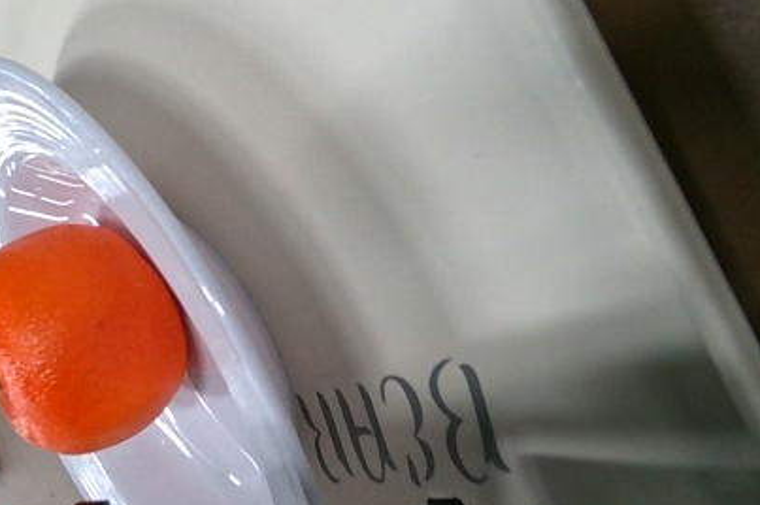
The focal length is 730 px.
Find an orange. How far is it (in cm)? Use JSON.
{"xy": [72, 317], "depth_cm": 20.6}
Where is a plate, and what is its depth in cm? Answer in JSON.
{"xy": [210, 492], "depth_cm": 26.8}
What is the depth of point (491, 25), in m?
0.115
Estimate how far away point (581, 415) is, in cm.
13.5
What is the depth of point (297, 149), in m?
0.168
